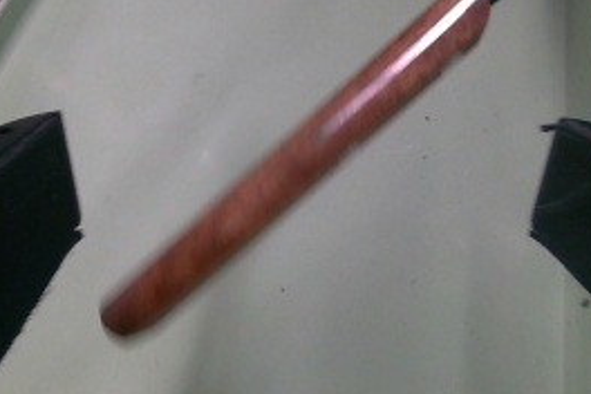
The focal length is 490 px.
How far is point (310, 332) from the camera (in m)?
0.178
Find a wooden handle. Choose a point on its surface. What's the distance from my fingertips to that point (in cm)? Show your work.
Where the fingertips would meet: at (294, 158), depth ≈ 10.8 cm
Wooden handle: at (303, 151), depth ≈ 9.5 cm
Ahead = object depth − fingertip depth = 9.5 − 10.8 = -1.3 cm
Right of the fingertips ≈ 0.1 cm
Down from the fingertips ≈ -0.1 cm
Straight-line distance = √(ahead² + right² + down²) = √((-1.3)² + 0.1² + (-0.1)²) = 1.3 cm
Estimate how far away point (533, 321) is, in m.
0.186
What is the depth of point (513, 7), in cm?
24.9
